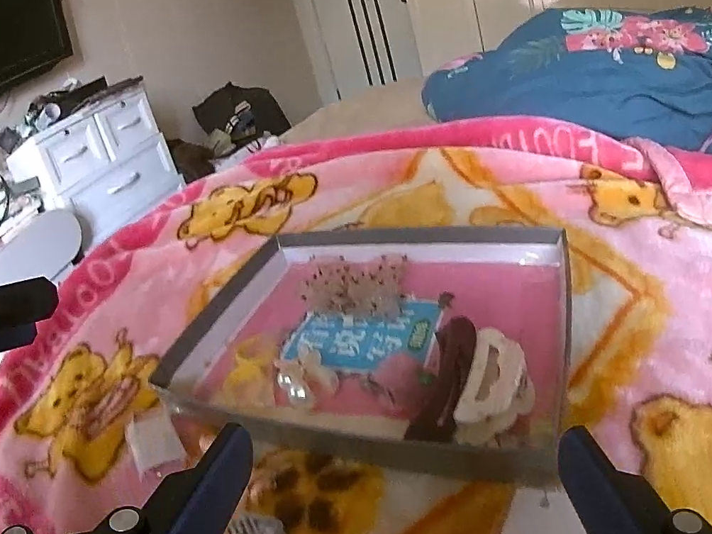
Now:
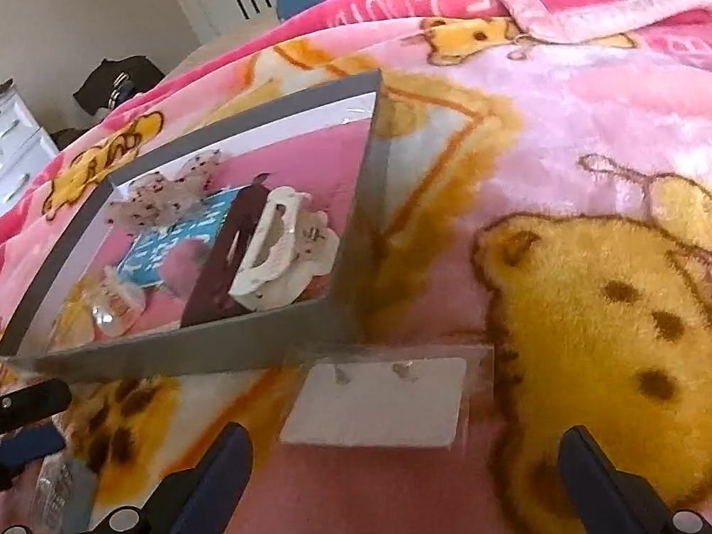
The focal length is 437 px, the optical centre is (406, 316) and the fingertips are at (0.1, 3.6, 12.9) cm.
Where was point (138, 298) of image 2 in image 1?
[332, 382]
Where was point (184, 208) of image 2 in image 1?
[381, 309]
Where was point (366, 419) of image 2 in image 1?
out of view
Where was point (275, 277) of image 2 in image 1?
[497, 414]
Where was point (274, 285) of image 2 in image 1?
[493, 419]
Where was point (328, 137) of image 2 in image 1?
[508, 274]
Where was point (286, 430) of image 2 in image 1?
out of view
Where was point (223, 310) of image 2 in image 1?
[444, 428]
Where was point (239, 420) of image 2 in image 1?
[450, 521]
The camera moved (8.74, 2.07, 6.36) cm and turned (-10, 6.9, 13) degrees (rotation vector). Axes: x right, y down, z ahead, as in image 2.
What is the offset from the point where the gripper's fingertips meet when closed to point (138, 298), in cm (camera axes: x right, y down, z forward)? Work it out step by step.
Match in image 1: (332, 382)
Lens distortion: too large to triangulate
Estimated depth ≈ 23.7 cm
Right of the camera ≈ -16.8 cm
Down from the camera ≈ -1.1 cm
From the fingertips = (right, down, depth) - fingertips = (-16.8, -1.1, 23.7) - (0.1, 3.6, 12.9) = (-16.9, -4.7, 10.8) cm
Between the fingers? no
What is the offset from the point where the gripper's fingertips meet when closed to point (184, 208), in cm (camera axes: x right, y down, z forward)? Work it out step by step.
Match in image 1: (381, 309)
Lens distortion: too large to triangulate
Estimated depth ≈ 26.9 cm
Right of the camera ≈ -15.5 cm
Down from the camera ≈ -7.5 cm
From the fingertips = (right, down, depth) - fingertips = (-15.5, -7.5, 26.9) - (0.1, 3.6, 12.9) = (-15.6, -11.1, 14.0) cm
Between the fingers? no
